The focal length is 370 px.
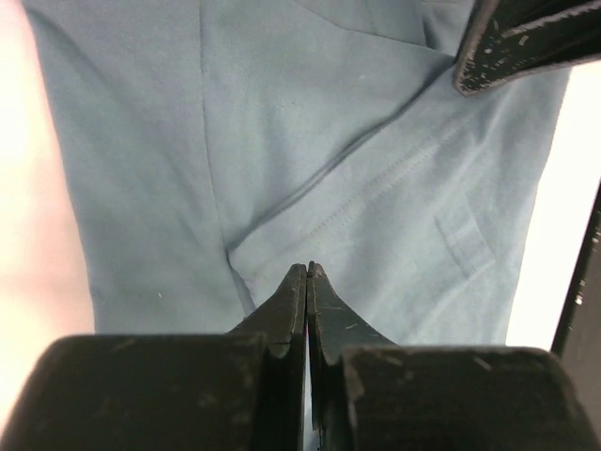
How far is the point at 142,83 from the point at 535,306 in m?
0.29

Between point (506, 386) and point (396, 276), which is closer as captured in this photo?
point (506, 386)

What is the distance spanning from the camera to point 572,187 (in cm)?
25.3

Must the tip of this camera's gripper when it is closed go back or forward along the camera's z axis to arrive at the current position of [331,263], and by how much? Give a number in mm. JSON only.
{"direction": "forward", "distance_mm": 59}

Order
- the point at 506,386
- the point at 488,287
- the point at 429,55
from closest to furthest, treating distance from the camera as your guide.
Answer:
the point at 506,386 < the point at 429,55 < the point at 488,287

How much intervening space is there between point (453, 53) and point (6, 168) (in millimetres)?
231

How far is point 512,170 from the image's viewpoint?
0.763 feet

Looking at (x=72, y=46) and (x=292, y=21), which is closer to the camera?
(x=72, y=46)

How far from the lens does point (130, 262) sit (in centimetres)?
17.8

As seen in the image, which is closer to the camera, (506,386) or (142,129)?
(506,386)

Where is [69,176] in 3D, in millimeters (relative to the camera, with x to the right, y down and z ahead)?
(-107, -23, 164)

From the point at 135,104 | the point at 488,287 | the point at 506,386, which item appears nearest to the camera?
the point at 506,386

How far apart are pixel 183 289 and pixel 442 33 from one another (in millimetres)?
198

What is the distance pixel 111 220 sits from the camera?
6.79 inches

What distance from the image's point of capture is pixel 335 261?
20.9 centimetres

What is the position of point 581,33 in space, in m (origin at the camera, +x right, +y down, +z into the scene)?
(0.102, -0.071, 0.134)

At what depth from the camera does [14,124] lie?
6.14 inches

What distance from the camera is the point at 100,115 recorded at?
16.4 cm

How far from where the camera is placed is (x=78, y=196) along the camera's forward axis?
6.57 inches

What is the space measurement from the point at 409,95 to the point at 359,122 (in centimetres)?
3.4

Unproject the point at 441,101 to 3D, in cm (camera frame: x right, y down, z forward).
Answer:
(7.8, -7.2, 20.9)

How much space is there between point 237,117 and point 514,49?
0.407ft

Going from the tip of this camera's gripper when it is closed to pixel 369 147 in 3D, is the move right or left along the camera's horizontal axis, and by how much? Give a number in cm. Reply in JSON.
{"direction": "right", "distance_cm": 3.5}

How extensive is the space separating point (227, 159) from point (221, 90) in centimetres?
3.3

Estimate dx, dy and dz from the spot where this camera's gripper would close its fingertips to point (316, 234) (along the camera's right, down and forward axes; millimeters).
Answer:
(5, -15, 53)

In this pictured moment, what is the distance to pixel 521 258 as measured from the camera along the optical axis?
0.817 ft

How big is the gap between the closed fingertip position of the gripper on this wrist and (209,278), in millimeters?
66
